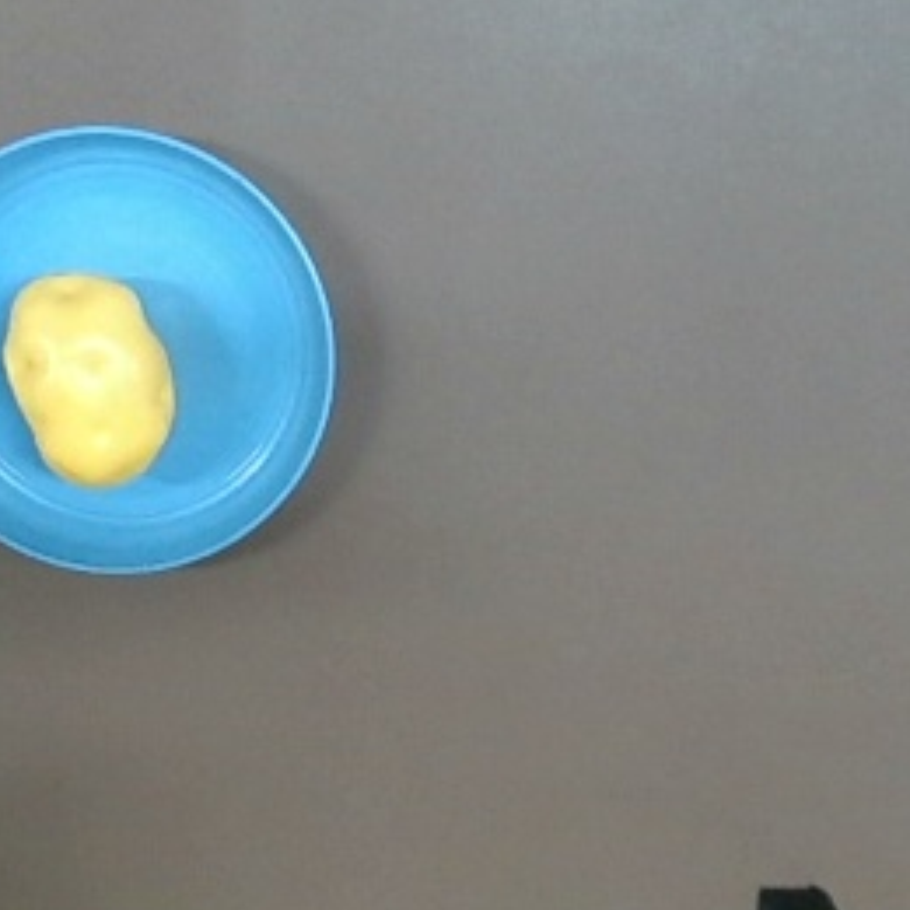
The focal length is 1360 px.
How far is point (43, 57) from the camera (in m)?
0.585
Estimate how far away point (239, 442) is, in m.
0.610
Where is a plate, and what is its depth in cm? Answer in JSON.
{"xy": [141, 208], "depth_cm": 59.3}
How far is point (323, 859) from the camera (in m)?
0.668
